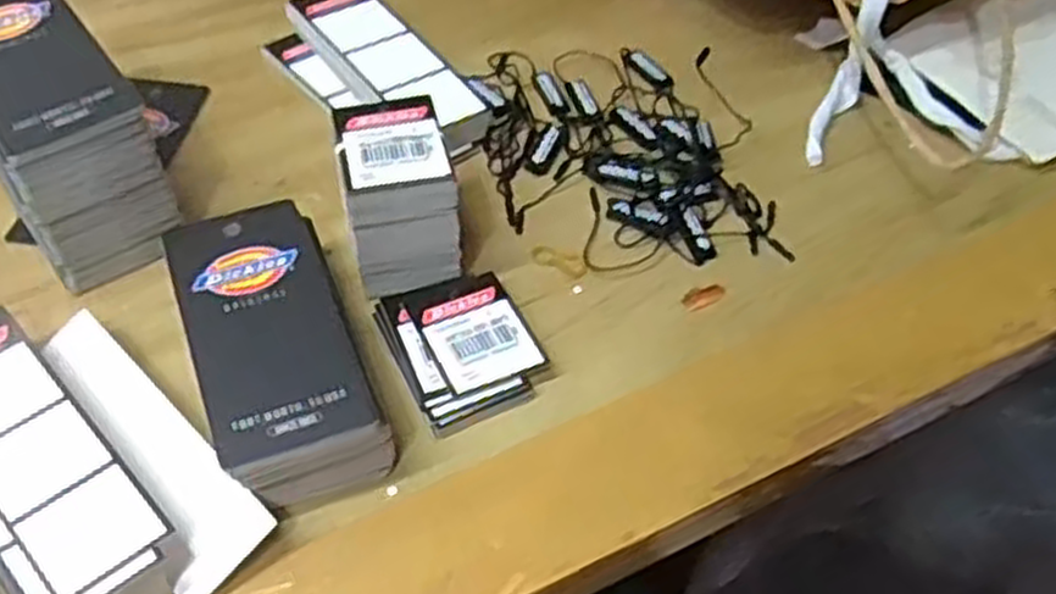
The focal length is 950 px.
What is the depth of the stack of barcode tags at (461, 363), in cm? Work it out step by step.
Endpoints: (433, 285), (496, 408)
True span ≈ 5.1 cm
Span in pixels = √((496 - 433)² + (408 - 285)²) = 138 px
Distance = focal length × true span / span in pixels = 950 × 5.1 / 138 = 35.1 cm
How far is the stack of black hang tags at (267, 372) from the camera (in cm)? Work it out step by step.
Endpoints: (230, 213), (325, 501)
True span ≈ 10.5 cm
Span in pixels = √((325 - 230)² + (501 - 213)²) = 303 px
Distance = focal length × true span / span in pixels = 950 × 10.5 / 303 = 32.9 cm
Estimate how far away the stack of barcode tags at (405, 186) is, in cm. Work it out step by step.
Endpoints: (382, 101), (419, 288)
True span ≈ 7.2 cm
Span in pixels = √((419 - 382)² + (288 - 101)²) = 191 px
Distance = focal length × true span / span in pixels = 950 × 7.2 / 191 = 35.8 cm
